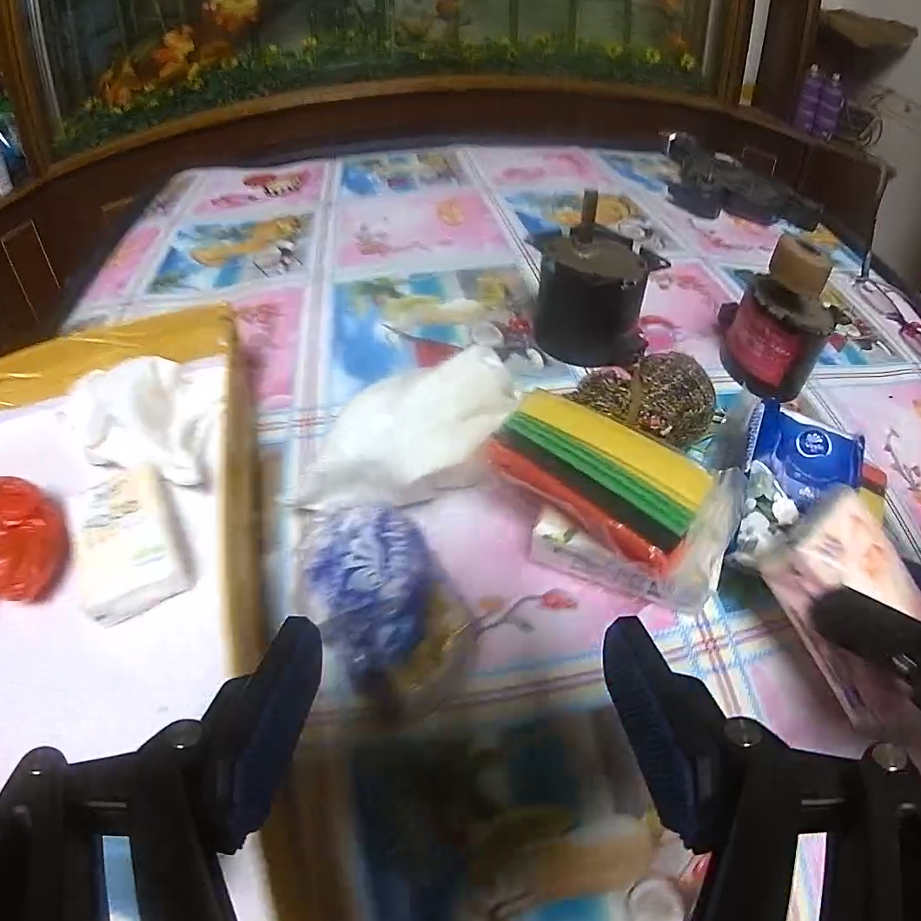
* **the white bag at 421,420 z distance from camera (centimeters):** 19.4
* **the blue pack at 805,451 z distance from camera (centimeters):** 19.6
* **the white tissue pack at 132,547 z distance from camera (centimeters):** 18.3
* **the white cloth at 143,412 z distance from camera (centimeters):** 22.3
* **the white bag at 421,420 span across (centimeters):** 4.9
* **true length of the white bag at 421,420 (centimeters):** 9.0
